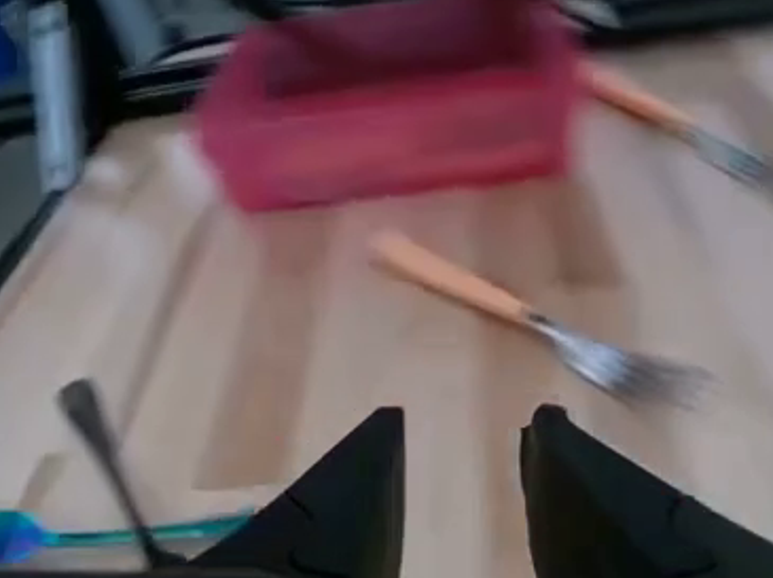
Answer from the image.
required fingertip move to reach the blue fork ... left 18.0 centimetres, down 13.4 centimetres, forward 14.6 centimetres
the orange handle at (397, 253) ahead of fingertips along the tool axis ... 30.1 centimetres
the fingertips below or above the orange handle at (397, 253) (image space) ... below
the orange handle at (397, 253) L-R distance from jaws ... left 1.0 centimetres
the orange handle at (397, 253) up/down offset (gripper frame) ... down 5.1 centimetres
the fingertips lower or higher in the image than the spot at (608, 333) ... lower
